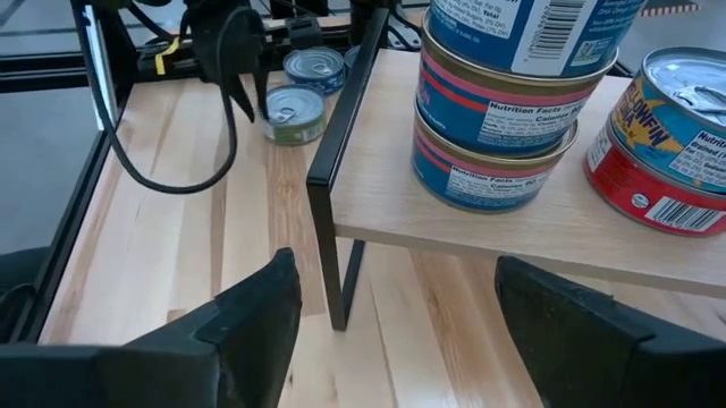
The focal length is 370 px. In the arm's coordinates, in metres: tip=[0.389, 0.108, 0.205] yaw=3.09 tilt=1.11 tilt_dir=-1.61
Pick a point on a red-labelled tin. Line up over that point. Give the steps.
Red-labelled tin: at (649, 197)
Spot straight below the gripper: below the image
Error right in the image ≈ 0.133 m
Error up in the image ≈ 0.070 m
Image right, in the arm's axes = (cos(yaw), sin(yaw)) = (cos(3.09), sin(3.09)) = (-0.999, 0.052)
Image up, in the arm's axes = (-sin(yaw), cos(yaw)) = (-0.052, -0.999)
Move = error right · image right + error up · image up = 0.133 · (-0.999, 0.052) + 0.070 · (-0.052, -0.999) = (-0.137, -0.063) m
Goal = tip + move = (0.389, 0.108) + (-0.137, -0.063) = (0.252, 0.045) m
Length of the move = √((-0.137)² + (-0.063)²) = 0.151 m
Already lined up (within 0.02 m)? 0.151 ≥ 0.02, so no
